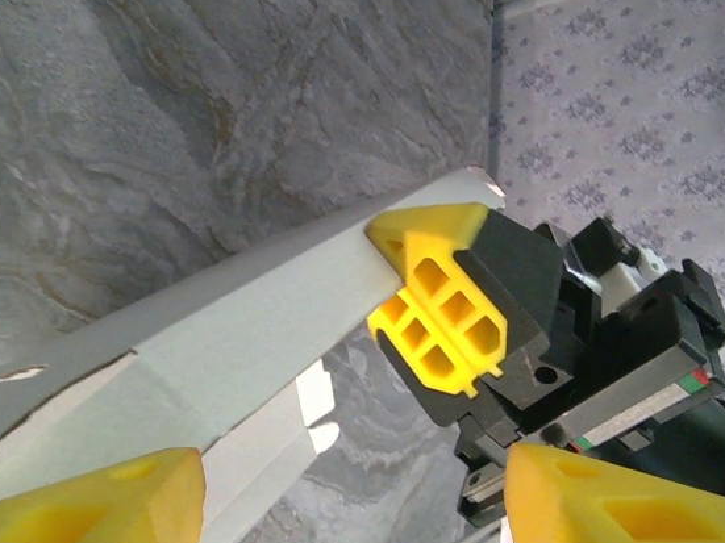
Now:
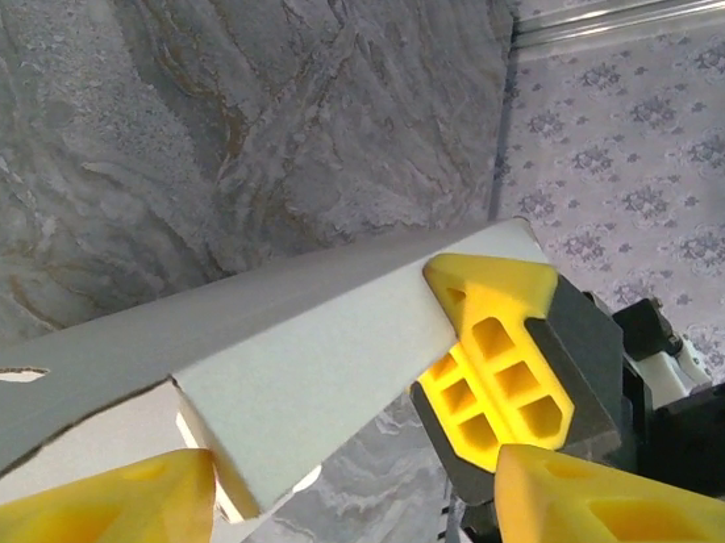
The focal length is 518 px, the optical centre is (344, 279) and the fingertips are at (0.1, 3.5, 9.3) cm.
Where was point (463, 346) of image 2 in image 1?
[410, 289]
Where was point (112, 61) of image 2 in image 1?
[102, 69]
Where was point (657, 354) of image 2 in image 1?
[615, 266]
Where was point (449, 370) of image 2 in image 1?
[403, 312]
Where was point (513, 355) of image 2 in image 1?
[450, 287]
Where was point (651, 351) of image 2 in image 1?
[610, 265]
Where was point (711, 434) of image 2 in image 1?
[636, 322]
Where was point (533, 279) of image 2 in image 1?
[460, 217]
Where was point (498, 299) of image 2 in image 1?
[429, 241]
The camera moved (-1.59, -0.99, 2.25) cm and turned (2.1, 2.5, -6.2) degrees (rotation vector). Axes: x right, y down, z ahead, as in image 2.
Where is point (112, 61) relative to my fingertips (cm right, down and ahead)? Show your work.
Same point in image 1: (102, 69)
Lens distortion: small
Corrected for the turn = (102, 69) rotated by (-2.1, -2.5, 6.2) degrees = (101, 61)
Disparity in x = 101 − 112 = -11 px
Pixels from centre = 101 − 344 = -243 px
Depth = (focal length × move right − pixels from centre × move ahead) ÷ disparity = (518 × (-1.59) − (-243) × 2.25) ÷ (-11) = (-823.62 − (-546.75)) ÷ (-11) = -276.87 ÷ (-11) = 25.2 cm
Right of the camera ≈ -11.4 cm
Down from the camera ≈ -10.8 cm
From the fingertips = (right, down, depth) − fingertips = (-11.4, -10.8, 25.2) − (0.1, 3.5, 9.3) = (-11.5, -14.3, 15.9) cm
Between the fingers? no
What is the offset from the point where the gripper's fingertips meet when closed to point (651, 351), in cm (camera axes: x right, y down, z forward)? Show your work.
Same point in image 1: (610, 265)
Lens distortion: small
Corrected for the turn = (610, 265) rotated by (-2.1, -2.5, 6.2) degrees = (581, 311)
Disparity in x = 581 − 651 = -70 px
Pixels from centre = 581 − 344 = 237 px
Depth = (focal length × move right − pixels from centre × move ahead) ÷ disparity = (518 × (-1.59) − 237 × 2.25) ÷ (-70) = (-823.62 − 533.25) ÷ (-70) = -1356.87 ÷ (-70) = 19.4 cm
Right of the camera = (x − centre x) × depth ÷ focal length = (651 − 344) × 19.4 ÷ 518 = 11.5 cm
Down from the camera = (y − centre y) × depth ÷ focal length = (351 − 279) × 19.4 ÷ 518 = 2.7 cm
From the fingertips = (right, down, depth) − fingertips = (11.5, 2.7, 19.4) − (0.1, 3.5, 9.3) = (11.4, -0.8, 10.1) cm
Between the fingers? no
